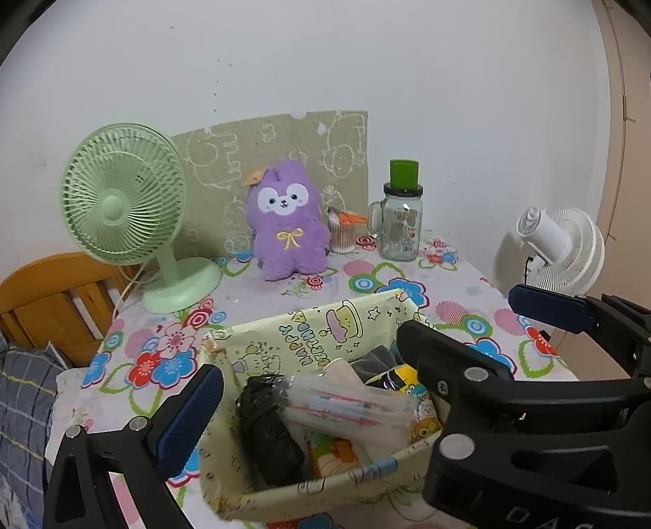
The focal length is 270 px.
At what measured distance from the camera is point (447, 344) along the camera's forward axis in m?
0.08

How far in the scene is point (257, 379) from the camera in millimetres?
224

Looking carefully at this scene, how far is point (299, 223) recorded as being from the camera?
0.46 meters

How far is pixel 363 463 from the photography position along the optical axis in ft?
0.50

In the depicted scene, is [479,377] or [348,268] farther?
[348,268]

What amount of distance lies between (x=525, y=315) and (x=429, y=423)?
117 mm

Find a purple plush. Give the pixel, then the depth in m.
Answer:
(288,229), 0.453 m

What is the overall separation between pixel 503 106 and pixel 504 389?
30.36 inches

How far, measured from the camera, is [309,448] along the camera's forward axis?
171mm

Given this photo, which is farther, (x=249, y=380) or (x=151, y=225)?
(x=151, y=225)

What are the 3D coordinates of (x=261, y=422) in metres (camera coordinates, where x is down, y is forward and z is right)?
(0.120, 0.177, -0.050)

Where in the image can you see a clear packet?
(345, 404)

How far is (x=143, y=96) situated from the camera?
37.7 cm

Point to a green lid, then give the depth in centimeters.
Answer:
[404,175], 43.3 centimeters

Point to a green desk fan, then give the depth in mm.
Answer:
[121, 198], 271 mm

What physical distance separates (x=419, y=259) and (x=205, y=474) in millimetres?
492

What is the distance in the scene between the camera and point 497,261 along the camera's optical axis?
746 millimetres

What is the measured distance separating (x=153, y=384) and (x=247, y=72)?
1.813ft

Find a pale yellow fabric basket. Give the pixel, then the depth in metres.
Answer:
[314, 330], 0.245 metres

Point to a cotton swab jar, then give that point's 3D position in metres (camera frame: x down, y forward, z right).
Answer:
[343,237], at (-0.052, 0.530, 0.035)

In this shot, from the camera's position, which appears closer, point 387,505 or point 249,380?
point 387,505

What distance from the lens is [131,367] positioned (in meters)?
0.30

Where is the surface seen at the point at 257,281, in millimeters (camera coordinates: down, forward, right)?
(30, 476, -123)
